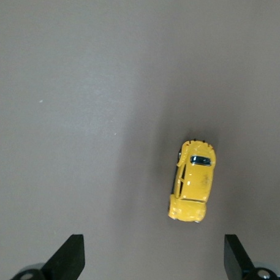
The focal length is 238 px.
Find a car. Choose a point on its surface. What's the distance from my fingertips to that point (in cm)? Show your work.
Where the fingertips would meet: at (154, 238), depth ≈ 16.4 cm
Car: at (192, 181), depth ≈ 28.0 cm
Ahead = object depth − fingertip depth = 28.0 − 16.4 = 11.6 cm
Right of the fingertips ≈ 3.7 cm
Down from the fingertips ≈ -2.4 cm
Distance = √(ahead² + right² + down²) = √(11.6² + 3.7² + (-2.4)²) = 12.4 cm
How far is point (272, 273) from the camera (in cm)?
10.3
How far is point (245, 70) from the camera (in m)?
0.305
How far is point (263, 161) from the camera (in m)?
0.326
